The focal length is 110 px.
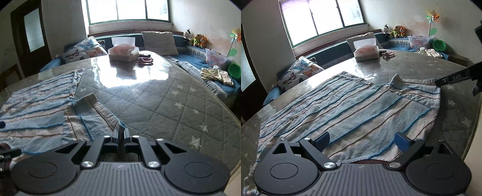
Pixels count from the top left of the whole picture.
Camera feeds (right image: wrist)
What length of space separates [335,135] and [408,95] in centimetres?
17.7

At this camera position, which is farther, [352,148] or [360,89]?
[360,89]

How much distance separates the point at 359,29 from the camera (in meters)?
2.469

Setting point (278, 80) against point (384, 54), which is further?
point (278, 80)

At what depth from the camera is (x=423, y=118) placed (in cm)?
17.7

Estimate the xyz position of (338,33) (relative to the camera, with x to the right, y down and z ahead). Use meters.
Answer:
(-0.593, -1.759, 2.254)

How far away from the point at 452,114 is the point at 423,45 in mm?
1819

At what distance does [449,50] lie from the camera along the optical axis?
1233 millimetres

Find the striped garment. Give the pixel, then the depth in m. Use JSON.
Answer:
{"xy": [346, 111], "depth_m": 0.251}

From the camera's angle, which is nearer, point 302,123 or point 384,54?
point 302,123

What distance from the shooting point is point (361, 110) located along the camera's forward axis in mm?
240

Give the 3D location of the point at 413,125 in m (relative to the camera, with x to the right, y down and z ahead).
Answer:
(0.086, 0.033, 0.175)

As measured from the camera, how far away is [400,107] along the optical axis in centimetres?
21.7

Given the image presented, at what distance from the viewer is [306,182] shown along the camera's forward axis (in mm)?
41

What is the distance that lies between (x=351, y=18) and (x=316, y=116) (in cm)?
315.7

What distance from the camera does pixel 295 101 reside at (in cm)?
36.8

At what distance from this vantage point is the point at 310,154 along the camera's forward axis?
0.228ft

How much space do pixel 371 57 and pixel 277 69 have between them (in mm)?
1815
